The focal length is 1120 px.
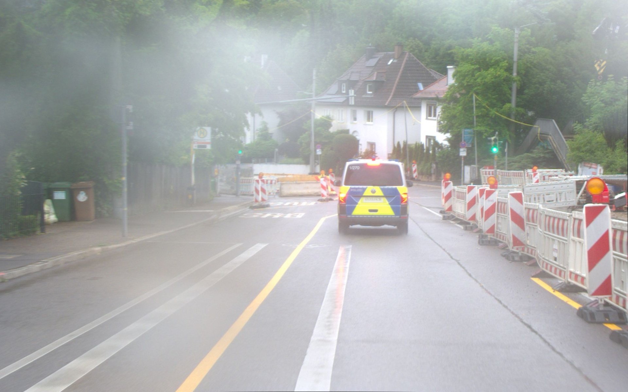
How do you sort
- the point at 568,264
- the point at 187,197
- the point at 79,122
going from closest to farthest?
the point at 568,264
the point at 79,122
the point at 187,197

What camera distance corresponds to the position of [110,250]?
21.1 metres

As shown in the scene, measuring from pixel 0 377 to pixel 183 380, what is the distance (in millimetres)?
1391

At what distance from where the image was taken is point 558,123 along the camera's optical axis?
68156mm

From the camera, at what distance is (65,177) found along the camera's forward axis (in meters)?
31.6

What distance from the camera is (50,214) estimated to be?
2615cm

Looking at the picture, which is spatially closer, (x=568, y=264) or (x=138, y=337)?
(x=138, y=337)

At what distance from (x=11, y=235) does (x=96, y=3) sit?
7.05 meters

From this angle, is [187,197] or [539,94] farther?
[539,94]

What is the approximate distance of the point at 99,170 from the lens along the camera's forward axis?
1251 inches

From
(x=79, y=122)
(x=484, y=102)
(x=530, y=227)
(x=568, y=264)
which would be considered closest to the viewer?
(x=568, y=264)

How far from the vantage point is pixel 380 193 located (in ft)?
93.0

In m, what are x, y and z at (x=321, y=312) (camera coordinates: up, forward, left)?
(-1.39, 12.97, -0.11)

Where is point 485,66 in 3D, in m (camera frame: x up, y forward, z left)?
(8.07, 72.53, -11.27)

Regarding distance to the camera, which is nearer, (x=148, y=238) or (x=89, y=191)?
(x=148, y=238)

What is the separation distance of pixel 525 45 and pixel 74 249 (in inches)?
2199

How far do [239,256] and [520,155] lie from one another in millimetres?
54233

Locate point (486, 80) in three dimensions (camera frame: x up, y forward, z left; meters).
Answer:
(7.10, 71.93, -11.18)

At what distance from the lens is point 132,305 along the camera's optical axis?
43.2 ft

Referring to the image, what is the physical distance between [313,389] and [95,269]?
10435 millimetres

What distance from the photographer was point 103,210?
30910mm

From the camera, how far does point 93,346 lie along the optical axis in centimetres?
1019

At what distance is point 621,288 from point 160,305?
531 centimetres
